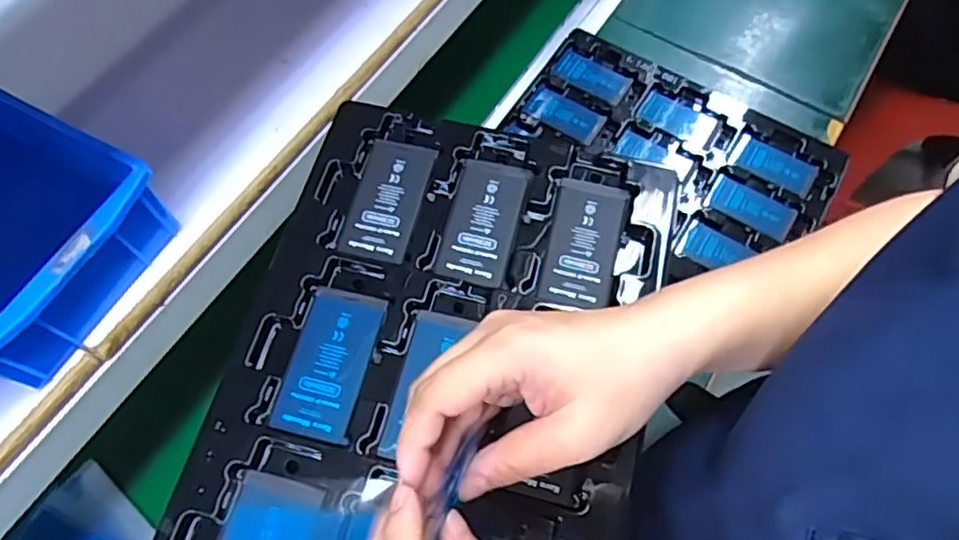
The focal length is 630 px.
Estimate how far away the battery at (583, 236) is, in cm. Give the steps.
Edges: (597, 183), (572, 307)
Real size: about 7.7 cm
Size in the image = sqrt((597 - 572)^2 + (307 - 183)^2) = 126 px
Distance from the camera = focal length * real size / size in the image = 630 * 7.7 / 126 = 38.5 cm
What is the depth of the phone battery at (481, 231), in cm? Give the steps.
Edges: (500, 164), (465, 281)
Real size: about 7.6 cm
Size in the image = sqrt((500 - 465)^2 + (281 - 164)^2) = 122 px
Distance from the camera = focal length * real size / size in the image = 630 * 7.6 / 122 = 39.2 cm
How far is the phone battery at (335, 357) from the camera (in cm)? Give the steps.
Edges: (349, 292), (306, 437)
Real size: about 8.5 cm
Size in the image = sqrt((349 - 306)^2 + (437 - 292)^2) = 151 px
Distance from the camera = focal length * real size / size in the image = 630 * 8.5 / 151 = 35.5 cm
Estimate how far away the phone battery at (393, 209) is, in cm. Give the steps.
Edges: (406, 143), (367, 258)
Real size: about 7.7 cm
Size in the image = sqrt((406 - 367)^2 + (258 - 143)^2) = 121 px
Distance from the camera = focal length * real size / size in the image = 630 * 7.7 / 121 = 40.1 cm
